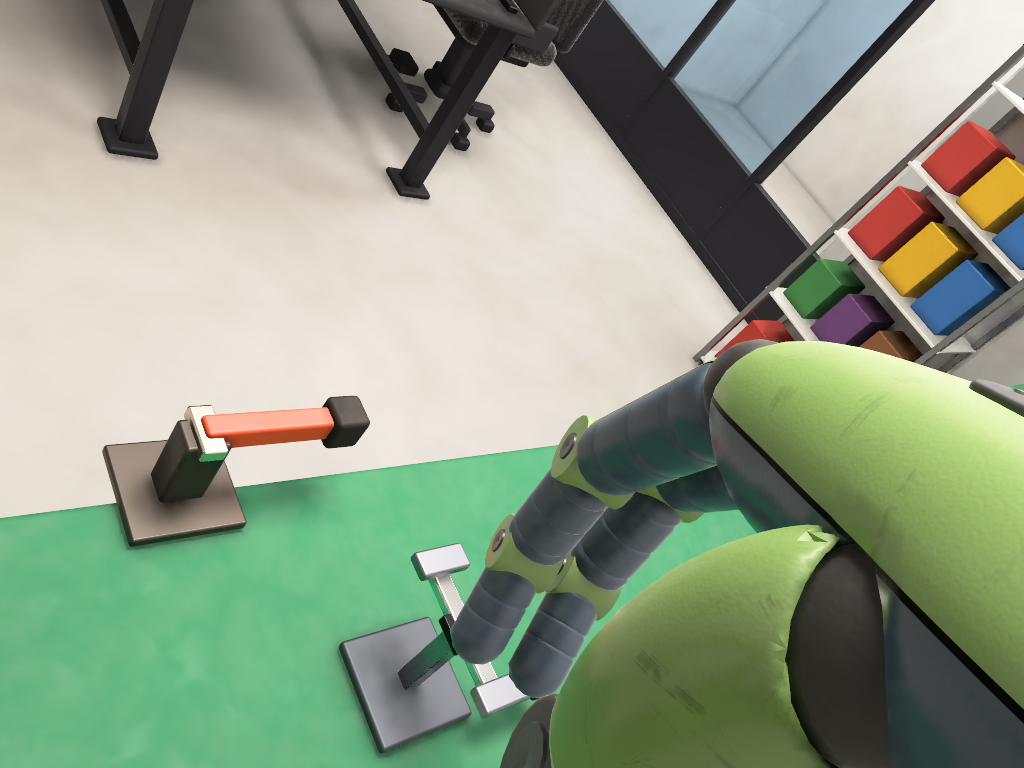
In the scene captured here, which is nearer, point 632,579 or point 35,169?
point 632,579

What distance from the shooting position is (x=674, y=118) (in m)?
4.278

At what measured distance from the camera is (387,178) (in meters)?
3.043

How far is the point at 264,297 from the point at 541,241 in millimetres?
1401

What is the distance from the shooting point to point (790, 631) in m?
0.078

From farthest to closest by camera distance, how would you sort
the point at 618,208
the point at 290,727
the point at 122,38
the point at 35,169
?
the point at 618,208
the point at 122,38
the point at 35,169
the point at 290,727

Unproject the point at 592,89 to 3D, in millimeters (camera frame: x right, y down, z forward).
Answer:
(454, -1660, 4663)

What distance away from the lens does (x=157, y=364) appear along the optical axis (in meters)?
1.961

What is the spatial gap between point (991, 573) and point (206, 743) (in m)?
0.747

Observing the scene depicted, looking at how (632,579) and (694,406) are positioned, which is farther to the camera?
(632,579)

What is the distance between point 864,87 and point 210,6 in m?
4.548

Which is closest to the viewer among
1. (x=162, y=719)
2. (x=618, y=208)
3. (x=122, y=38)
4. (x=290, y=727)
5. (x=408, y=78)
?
(x=162, y=719)

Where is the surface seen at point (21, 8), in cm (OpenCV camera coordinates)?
(-148.5, -113.7, 250.4)

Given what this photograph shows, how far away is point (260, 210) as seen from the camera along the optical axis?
2527 mm

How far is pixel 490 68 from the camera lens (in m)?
2.750

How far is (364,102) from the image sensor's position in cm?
330.5

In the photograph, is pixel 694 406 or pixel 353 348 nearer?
pixel 694 406

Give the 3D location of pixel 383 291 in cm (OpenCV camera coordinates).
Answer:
(-40.6, -29.2, 261.0)

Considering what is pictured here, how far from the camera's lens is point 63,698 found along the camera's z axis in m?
0.653

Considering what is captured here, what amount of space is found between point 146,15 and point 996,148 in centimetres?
289.0

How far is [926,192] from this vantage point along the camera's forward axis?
3.124 metres

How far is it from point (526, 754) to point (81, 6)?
10.430 feet

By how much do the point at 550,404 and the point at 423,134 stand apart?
1075 mm
